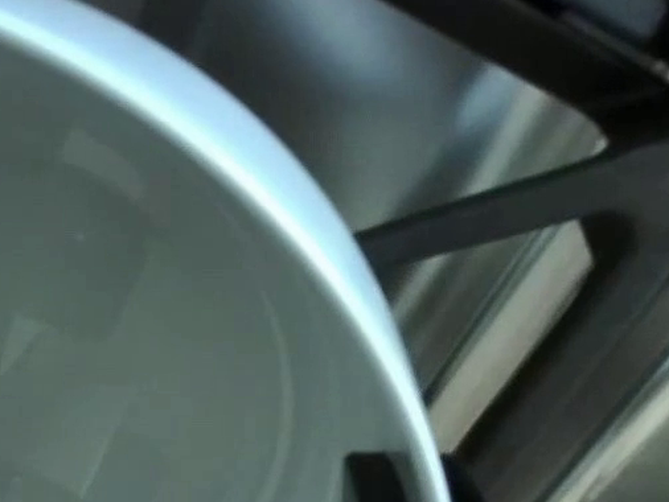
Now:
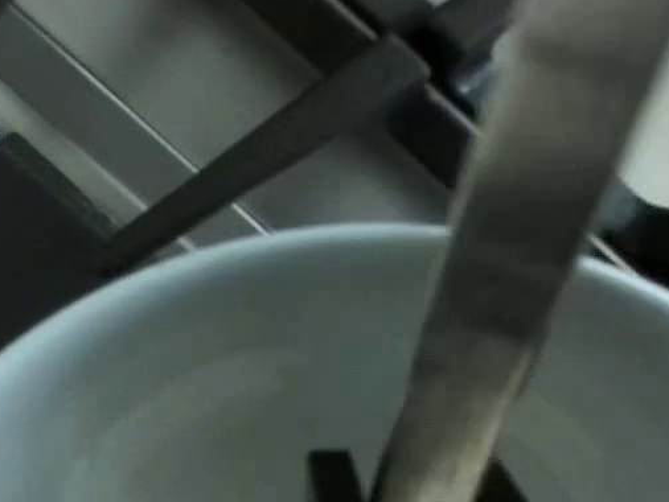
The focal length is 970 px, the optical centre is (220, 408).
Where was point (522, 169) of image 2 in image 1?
moved
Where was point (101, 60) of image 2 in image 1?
out of view
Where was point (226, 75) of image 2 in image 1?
out of view
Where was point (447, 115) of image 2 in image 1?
out of view
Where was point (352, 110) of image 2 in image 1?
out of view
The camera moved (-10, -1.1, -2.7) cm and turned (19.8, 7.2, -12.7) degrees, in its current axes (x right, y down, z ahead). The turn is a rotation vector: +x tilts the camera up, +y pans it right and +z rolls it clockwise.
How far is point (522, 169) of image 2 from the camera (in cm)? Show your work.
Match in image 1: it moved, so can't triangulate
Estimated depth ≈ 11.7 cm
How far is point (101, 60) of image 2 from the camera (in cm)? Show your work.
Match in image 1: out of view, so can't triangulate
Estimated depth ≈ 27.8 cm
